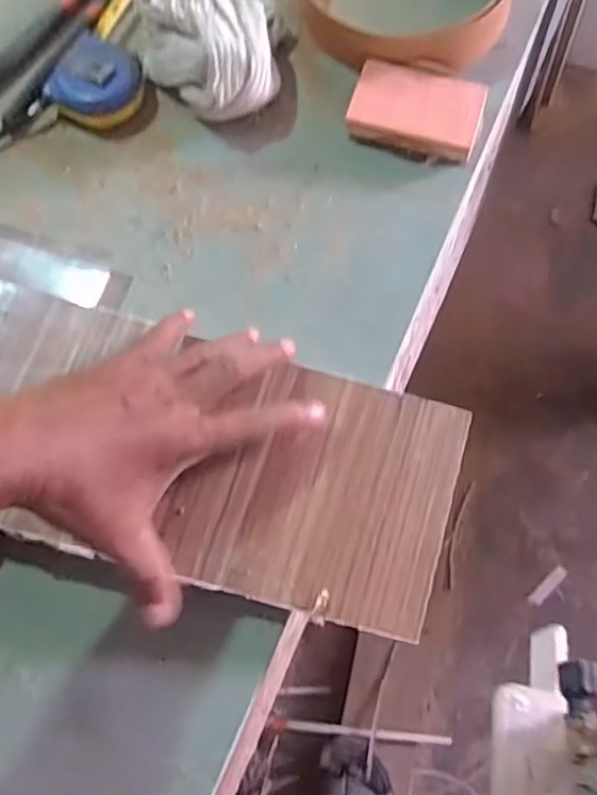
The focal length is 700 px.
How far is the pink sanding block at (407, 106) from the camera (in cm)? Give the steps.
Edges: (351, 96), (481, 127)
Actual span ≈ 10.5 cm
Span in the image = √((481 − 351)² + (127 − 96)²) = 134 px
Depth = focal length × actual span / span in the image = 700 × 10.5 / 134 = 54.9 cm
